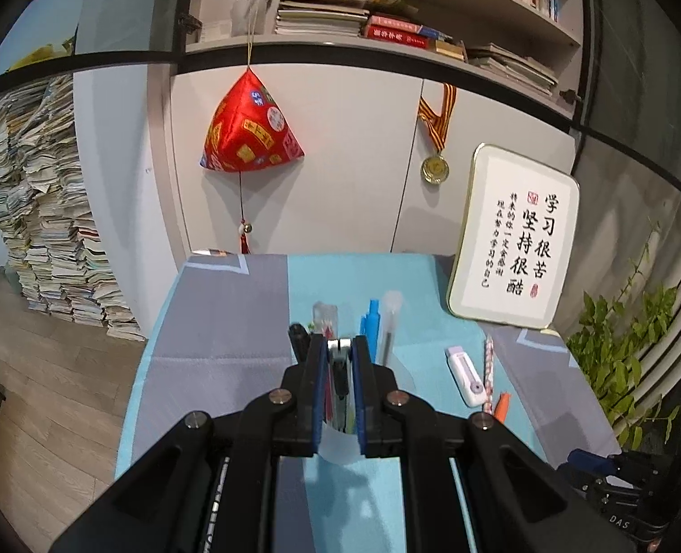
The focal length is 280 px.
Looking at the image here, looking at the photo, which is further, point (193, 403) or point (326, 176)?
point (326, 176)

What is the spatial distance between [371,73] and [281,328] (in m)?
0.488

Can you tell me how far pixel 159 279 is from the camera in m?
0.609

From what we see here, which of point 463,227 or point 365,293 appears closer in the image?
point 463,227

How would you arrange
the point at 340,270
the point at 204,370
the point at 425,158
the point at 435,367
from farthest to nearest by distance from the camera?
the point at 425,158 > the point at 340,270 > the point at 435,367 > the point at 204,370

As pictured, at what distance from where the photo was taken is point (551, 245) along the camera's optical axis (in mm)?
314

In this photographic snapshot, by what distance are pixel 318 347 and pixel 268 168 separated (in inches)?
20.45

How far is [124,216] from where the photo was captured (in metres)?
0.485

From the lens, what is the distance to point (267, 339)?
0.304m

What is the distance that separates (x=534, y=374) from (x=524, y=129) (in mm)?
578

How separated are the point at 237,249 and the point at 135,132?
1.255 ft

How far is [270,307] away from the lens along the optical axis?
342 mm

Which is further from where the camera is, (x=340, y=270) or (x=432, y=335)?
(x=340, y=270)

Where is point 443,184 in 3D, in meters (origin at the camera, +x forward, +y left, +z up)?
(0.594, -0.242, 0.217)

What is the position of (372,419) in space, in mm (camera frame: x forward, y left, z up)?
(69, -9, -39)

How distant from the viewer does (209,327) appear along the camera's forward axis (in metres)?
0.303

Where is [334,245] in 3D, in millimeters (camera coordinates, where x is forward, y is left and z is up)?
(677, 15, 76)

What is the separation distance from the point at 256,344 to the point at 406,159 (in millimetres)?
481

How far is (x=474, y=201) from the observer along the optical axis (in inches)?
12.60

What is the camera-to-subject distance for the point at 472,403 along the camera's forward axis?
0.803 feet

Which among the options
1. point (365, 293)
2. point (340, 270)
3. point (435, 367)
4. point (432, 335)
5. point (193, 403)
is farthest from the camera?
point (340, 270)

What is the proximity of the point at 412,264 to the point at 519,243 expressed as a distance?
0.180 meters

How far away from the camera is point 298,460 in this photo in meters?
0.200
